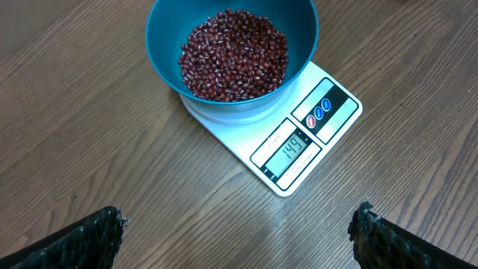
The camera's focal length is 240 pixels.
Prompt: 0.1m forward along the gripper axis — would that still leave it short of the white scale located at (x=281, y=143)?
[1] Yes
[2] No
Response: 1

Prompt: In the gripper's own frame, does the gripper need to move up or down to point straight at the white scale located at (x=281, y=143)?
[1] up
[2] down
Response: 2

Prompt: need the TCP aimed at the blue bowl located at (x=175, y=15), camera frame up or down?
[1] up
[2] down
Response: 1

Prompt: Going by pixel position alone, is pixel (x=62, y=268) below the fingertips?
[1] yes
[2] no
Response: 1

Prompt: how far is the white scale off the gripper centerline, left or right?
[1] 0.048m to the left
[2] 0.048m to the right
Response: 2

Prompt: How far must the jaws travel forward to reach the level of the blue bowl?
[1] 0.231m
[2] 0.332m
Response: 1

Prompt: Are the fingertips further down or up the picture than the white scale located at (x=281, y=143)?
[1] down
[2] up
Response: 1

